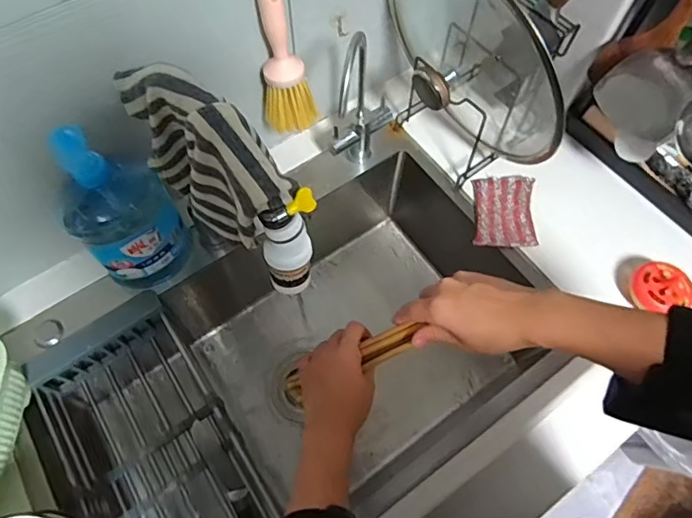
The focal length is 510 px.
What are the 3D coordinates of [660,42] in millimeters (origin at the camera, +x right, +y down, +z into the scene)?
(365, -253, 588)

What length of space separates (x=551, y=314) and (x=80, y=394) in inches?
25.90

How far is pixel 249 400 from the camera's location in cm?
88.1

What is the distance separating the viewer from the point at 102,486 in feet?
2.14

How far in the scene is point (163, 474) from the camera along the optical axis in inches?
26.43

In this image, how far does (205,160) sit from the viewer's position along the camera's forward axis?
398mm

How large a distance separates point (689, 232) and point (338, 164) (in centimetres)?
50.7

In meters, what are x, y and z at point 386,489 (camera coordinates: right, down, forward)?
(0.050, 0.290, 0.668)

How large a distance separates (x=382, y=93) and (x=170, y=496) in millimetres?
668

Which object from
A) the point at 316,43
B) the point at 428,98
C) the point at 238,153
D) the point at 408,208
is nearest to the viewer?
the point at 238,153

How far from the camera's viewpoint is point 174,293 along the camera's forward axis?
33.61 inches

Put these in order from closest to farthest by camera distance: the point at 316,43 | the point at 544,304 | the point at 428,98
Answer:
the point at 544,304 → the point at 428,98 → the point at 316,43

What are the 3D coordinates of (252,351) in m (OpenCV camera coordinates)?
(-0.160, 0.155, 0.870)

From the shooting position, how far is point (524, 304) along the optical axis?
1.398 ft

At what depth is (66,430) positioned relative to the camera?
66.6 cm

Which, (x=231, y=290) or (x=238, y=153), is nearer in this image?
(x=238, y=153)

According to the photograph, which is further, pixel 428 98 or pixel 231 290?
pixel 231 290

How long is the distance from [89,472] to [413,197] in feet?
2.00

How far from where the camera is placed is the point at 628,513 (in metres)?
1.30

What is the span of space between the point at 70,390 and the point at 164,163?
0.40 metres

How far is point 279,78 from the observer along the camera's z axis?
0.61m

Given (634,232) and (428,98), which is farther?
(634,232)

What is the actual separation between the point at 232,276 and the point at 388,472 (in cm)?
40.4
